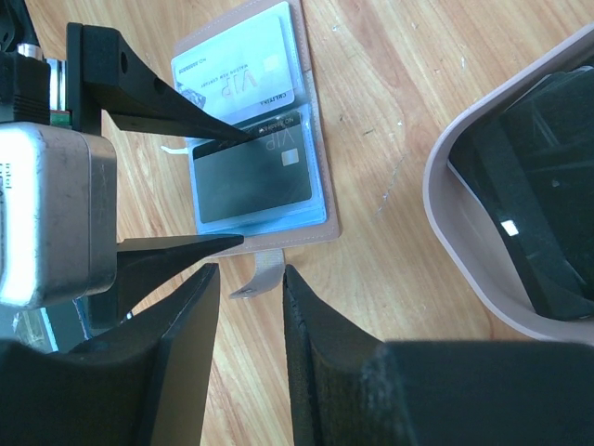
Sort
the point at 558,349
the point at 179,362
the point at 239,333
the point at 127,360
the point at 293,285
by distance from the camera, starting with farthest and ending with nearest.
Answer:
the point at 239,333 → the point at 293,285 → the point at 179,362 → the point at 127,360 → the point at 558,349

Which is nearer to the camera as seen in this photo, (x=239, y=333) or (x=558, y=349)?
(x=558, y=349)

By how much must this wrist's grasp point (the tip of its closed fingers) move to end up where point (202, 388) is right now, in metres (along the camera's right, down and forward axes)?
(-0.008, 0.028, -0.038)

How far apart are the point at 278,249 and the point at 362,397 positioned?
21.7 cm

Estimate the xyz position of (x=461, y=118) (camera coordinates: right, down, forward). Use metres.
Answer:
(0.065, -0.042, 0.164)

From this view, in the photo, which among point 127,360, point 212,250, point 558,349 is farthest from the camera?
point 212,250

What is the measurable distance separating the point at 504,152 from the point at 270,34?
0.149m

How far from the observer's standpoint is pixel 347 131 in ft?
0.763

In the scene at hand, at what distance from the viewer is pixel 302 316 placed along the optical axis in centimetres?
9.4

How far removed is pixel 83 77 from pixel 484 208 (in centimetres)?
17.3

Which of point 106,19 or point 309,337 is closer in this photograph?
point 309,337

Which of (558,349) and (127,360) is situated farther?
(127,360)

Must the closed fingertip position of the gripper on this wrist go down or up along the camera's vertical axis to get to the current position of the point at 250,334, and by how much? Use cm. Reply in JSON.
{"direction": "down", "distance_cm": 5.7}

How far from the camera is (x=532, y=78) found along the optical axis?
0.517 ft

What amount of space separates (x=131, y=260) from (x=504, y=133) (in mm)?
162

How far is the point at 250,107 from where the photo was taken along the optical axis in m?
0.249

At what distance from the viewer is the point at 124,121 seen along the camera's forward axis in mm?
197

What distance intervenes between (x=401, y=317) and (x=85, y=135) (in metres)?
0.186

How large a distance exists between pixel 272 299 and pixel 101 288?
171 mm

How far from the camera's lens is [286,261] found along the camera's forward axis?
257 mm

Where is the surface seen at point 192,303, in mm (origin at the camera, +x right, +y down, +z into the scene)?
(-27, 21, 102)

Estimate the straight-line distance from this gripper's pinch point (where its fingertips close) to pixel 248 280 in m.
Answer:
0.125

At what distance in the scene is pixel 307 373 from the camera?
6.1 cm

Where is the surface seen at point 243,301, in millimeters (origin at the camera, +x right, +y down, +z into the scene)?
(-37, 54, 274)

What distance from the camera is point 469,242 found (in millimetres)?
201

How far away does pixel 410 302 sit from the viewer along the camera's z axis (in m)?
0.222

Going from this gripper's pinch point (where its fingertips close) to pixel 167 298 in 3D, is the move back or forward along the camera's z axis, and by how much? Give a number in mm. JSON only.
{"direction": "back", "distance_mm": 43}
